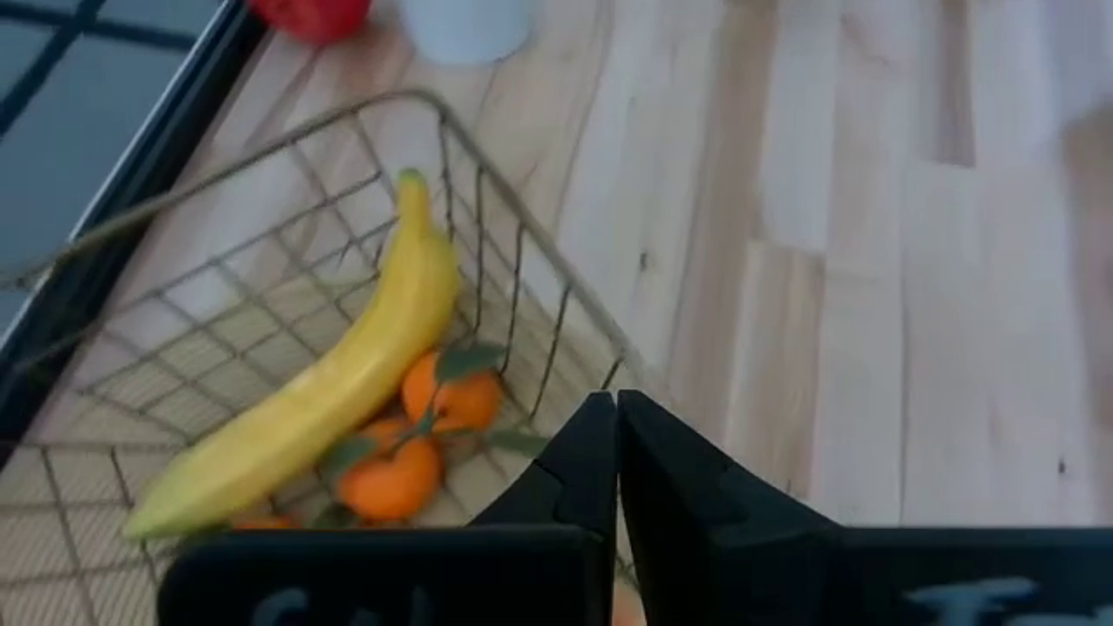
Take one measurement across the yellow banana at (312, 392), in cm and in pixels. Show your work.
Real span ~ 16.1 cm
Edges: (204, 528), (441, 231)
Span in the image = sqrt((441 - 204)**2 + (528 - 231)**2) = 380 px
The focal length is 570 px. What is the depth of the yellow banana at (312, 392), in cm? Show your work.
Distance = focal length * real span / span in the image = 570 * 16.1 / 380 = 24.1 cm
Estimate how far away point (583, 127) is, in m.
0.364
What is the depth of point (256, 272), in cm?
33.0
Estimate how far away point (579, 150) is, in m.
0.357
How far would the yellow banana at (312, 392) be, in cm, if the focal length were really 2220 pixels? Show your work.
Distance = focal length * real span / span in the image = 2220 * 16.1 / 380 = 94.1 cm
